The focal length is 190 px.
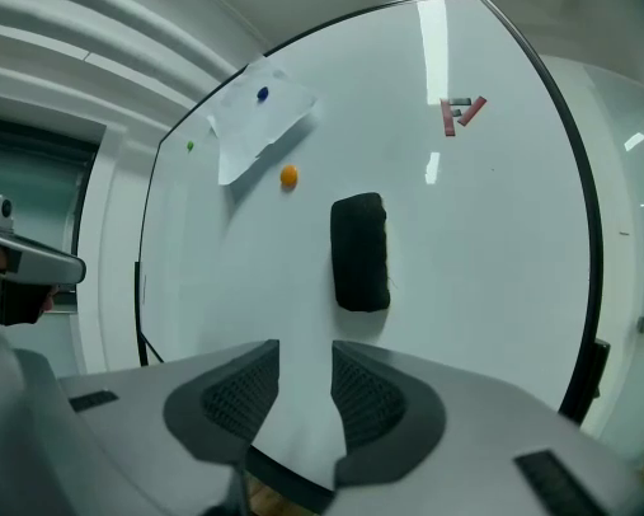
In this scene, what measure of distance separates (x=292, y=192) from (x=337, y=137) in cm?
9.7

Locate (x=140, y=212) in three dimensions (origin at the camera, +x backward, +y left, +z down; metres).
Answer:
(-0.732, 0.941, -0.222)

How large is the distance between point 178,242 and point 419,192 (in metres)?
0.54

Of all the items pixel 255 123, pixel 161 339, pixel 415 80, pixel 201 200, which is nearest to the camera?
pixel 415 80

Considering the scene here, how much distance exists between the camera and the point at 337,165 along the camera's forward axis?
0.23m

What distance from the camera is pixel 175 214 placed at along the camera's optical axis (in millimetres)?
445

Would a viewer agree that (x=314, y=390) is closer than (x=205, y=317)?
Yes

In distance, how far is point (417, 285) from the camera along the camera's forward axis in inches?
7.28

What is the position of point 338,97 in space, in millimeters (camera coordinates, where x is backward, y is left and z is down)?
(-230, -29, -236)

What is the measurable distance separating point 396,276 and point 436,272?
3.9 cm

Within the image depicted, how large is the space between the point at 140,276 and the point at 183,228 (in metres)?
0.49

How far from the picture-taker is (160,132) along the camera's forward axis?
29.57 inches

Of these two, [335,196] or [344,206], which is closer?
[344,206]

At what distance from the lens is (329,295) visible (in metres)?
0.23

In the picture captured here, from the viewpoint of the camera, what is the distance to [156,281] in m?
0.50

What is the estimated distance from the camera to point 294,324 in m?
0.25

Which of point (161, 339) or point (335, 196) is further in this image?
point (161, 339)

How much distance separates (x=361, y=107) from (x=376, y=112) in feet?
0.08

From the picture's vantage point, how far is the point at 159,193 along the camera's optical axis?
54.0cm

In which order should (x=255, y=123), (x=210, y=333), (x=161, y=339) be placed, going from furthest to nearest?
(x=161, y=339) > (x=210, y=333) > (x=255, y=123)

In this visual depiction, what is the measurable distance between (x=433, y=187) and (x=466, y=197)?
0.114 ft

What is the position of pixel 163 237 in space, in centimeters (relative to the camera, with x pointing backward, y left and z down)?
(-48.5, 49.6, -5.9)

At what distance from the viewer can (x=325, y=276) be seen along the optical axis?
0.23 meters
